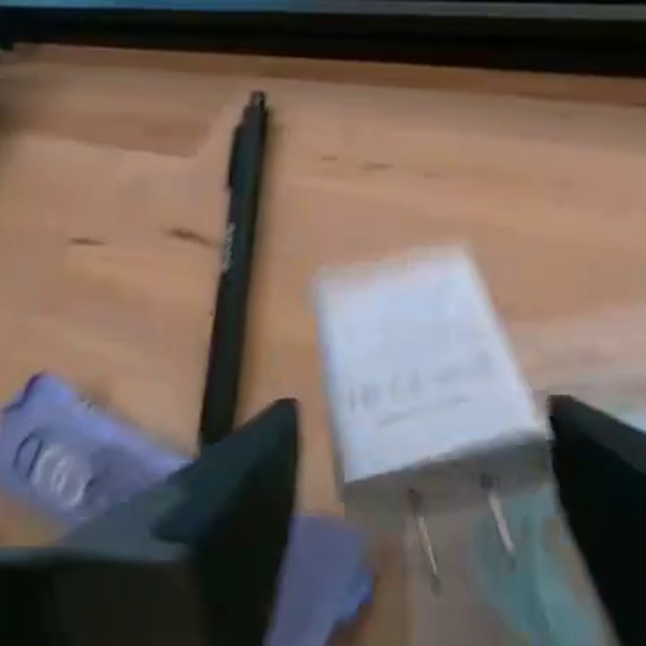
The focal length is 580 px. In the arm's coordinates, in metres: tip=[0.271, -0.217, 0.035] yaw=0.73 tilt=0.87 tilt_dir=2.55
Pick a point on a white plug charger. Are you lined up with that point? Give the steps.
White plug charger: at (410, 359)
Going straight down, the gripper lands at: (465, 477)
Offset right in the image ~ -0.002 m
Offset up in the image ~ 0.011 m
Image right, in the arm's axes = (cos(yaw), sin(yaw)) = (cos(0.73), sin(0.73)) = (0.745, 0.667)
Image up, in the arm's axes = (-sin(yaw), cos(yaw)) = (-0.667, 0.745)
Move = offset right * image right + offset up * image up = -0.002 * (0.745, 0.667) + 0.011 * (-0.667, 0.745) = (-0.009, 0.007) m
Goal = tip + move = (0.271, -0.217) + (-0.009, 0.007) = (0.262, -0.210) m
Distance to move = sqrt((-0.009)**2 + 0.007**2) = 0.011 m
Lined up (within 0.02 m)? 0.011 < 0.02, so yes
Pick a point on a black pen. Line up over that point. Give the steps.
Black pen: at (234, 252)
Going straight down, the gripper lands at: (465, 477)
Offset right in the image ~ -0.072 m
Offset up in the image ~ 0.077 m
Image right, in the arm's axes = (cos(yaw), sin(yaw)) = (cos(0.73), sin(0.73)) = (0.745, 0.667)
Image up, in the arm's axes = (-sin(yaw), cos(yaw)) = (-0.667, 0.745)
Move = offset right * image right + offset up * image up = -0.072 * (0.745, 0.667) + 0.077 * (-0.667, 0.745) = (-0.105, 0.009) m
Goal = tip + move = (0.271, -0.217) + (-0.105, 0.009) = (0.166, -0.208) m
Distance to move = sqrt((-0.105)**2 + 0.009**2) = 0.105 m
Lined up before the move (within 0.02 m)? 0.105 >= 0.02, so no
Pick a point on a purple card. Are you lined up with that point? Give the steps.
Purple card: at (69, 463)
Going straight down, the gripper lands at: (465, 477)
Offset right in the image ~ -0.118 m
Offset up in the image ~ 0.009 m
Image right, in the arm's axes = (cos(yaw), sin(yaw)) = (cos(0.73), sin(0.73)) = (0.745, 0.667)
Image up, in the arm's axes = (-sin(yaw), cos(yaw)) = (-0.667, 0.745)
Move = offset right * image right + offset up * image up = -0.118 * (0.745, 0.667) + 0.009 * (-0.667, 0.745) = (-0.094, -0.072) m
Goal = tip + move = (0.271, -0.217) + (-0.094, -0.072) = (0.177, -0.289) m
Distance to move = sqrt((-0.094)**2 + (-0.072)**2) = 0.118 m
Lined up (within 0.02 m)? 0.118 >= 0.02, so no
